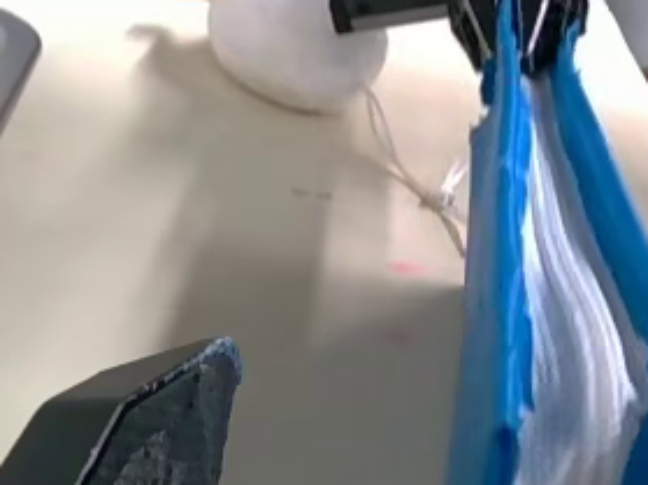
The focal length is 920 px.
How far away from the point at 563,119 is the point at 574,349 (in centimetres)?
7.5

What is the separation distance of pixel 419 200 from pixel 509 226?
0.566ft

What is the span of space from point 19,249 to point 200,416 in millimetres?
165

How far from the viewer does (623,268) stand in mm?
124

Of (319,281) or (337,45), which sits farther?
(337,45)

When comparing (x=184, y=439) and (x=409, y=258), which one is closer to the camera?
(x=184, y=439)

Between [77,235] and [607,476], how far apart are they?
18.2cm

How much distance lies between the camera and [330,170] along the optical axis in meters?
0.313

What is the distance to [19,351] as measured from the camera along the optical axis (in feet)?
0.673

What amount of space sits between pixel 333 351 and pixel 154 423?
0.141 metres

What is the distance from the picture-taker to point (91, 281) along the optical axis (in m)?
0.233

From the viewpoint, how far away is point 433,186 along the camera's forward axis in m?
0.311

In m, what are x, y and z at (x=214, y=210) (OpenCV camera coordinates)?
(-0.031, -0.009, 0.277)

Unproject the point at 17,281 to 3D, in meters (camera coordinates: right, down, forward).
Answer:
(-0.072, 0.010, 0.230)

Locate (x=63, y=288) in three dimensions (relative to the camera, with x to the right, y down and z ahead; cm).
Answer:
(-6.1, 1.1, 22.9)

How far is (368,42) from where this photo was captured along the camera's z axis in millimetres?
351

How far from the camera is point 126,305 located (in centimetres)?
22.6

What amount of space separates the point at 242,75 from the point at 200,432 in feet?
0.915

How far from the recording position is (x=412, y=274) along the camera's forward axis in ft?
0.849

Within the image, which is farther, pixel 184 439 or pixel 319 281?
pixel 319 281

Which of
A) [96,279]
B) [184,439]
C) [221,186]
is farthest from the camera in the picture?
[221,186]

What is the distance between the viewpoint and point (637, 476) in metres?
0.100

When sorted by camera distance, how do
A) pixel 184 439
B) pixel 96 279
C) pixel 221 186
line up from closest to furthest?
pixel 184 439, pixel 96 279, pixel 221 186
